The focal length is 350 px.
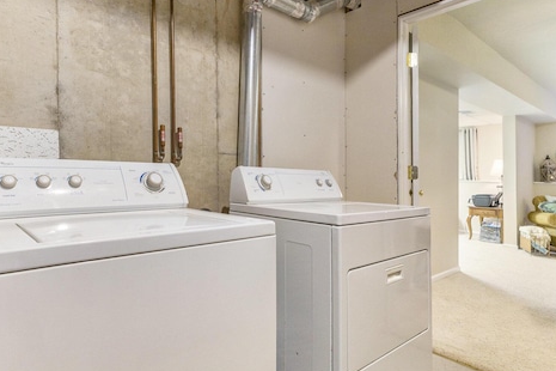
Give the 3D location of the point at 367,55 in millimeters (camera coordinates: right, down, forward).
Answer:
(607, -888, 2396)

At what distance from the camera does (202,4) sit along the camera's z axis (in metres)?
1.82

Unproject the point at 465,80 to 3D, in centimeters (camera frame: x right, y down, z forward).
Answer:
(201, -113, 384)

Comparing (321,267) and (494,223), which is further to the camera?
(494,223)

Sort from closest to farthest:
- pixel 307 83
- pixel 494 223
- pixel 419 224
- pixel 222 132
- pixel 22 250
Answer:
1. pixel 22 250
2. pixel 419 224
3. pixel 222 132
4. pixel 307 83
5. pixel 494 223

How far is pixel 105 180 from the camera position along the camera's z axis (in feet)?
4.11

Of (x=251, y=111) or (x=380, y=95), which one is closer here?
(x=251, y=111)

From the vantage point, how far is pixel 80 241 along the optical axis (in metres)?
0.68

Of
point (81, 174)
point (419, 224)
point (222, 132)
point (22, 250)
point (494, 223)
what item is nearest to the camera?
point (22, 250)

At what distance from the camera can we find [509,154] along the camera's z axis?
579cm

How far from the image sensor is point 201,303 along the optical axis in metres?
0.82

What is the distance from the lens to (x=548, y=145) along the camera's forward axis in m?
6.60

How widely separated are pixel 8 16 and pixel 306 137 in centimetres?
165

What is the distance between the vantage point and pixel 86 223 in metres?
0.96

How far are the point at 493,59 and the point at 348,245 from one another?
3.76 metres

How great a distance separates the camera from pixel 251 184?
161 centimetres

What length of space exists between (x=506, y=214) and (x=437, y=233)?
282 centimetres

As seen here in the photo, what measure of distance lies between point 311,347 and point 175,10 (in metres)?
1.68

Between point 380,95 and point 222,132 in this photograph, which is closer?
point 222,132

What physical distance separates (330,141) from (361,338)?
1459 millimetres

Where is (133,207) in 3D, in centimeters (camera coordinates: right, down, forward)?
(-54, 8, 126)

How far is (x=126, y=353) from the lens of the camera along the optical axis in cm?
72
